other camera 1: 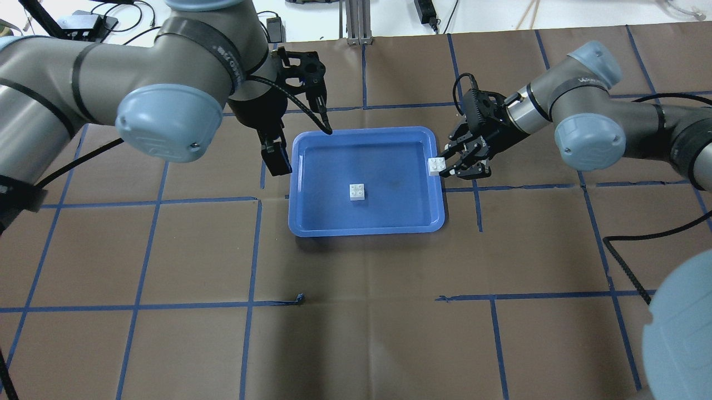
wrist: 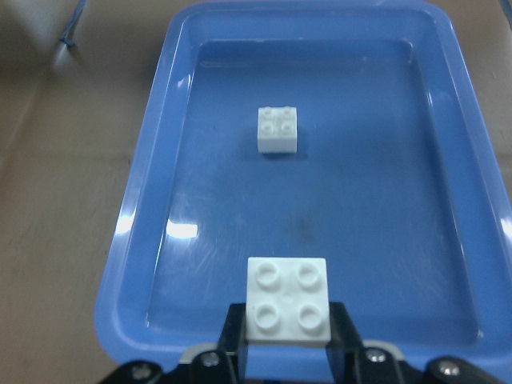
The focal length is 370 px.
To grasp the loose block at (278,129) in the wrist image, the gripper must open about 3 centimeters.
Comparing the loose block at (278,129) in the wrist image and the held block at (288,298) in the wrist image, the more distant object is the loose block.
